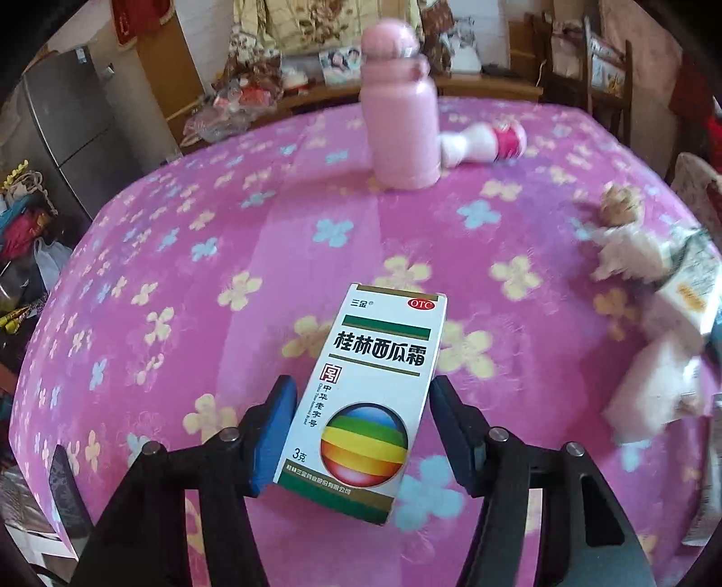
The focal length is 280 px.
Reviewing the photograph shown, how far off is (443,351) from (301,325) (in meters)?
0.091

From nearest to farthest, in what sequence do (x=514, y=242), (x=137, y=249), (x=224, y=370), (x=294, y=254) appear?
1. (x=224, y=370)
2. (x=514, y=242)
3. (x=294, y=254)
4. (x=137, y=249)

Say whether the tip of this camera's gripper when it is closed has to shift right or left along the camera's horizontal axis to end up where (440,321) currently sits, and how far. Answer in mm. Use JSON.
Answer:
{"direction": "right", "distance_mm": 36}

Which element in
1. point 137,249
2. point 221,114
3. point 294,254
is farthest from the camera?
point 221,114

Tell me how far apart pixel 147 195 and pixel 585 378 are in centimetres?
79.2

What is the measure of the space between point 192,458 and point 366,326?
9.2 cm

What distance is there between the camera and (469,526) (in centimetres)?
9.5

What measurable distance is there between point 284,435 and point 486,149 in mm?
313

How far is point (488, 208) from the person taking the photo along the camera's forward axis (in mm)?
217

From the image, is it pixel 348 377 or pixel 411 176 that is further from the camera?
pixel 411 176

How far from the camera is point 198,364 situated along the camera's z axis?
0.577 ft

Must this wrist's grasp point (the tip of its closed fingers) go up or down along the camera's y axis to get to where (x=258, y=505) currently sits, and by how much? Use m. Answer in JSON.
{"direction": "down", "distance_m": 0.071}

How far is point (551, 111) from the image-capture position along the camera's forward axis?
410 mm

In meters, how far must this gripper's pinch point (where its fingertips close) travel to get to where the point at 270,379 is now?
0.064

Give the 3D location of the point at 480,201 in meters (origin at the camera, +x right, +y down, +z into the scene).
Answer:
(0.111, -0.101, 0.225)

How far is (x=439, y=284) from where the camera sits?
0.179m

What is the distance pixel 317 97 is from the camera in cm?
95.6

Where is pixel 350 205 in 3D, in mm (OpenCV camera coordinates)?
(-9, -99, 250)

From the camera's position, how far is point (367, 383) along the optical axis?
11.1cm

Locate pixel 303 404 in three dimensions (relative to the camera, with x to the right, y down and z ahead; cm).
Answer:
(-2.4, 4.0, 11.1)

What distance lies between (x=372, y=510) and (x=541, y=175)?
1.132 ft

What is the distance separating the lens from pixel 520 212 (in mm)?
209

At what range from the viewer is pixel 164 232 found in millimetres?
317

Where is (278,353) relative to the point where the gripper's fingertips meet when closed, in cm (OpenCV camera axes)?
(-5.2, -0.7, 4.0)

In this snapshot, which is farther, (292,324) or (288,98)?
(288,98)

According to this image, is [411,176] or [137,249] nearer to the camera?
[411,176]

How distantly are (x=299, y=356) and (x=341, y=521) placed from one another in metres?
0.100
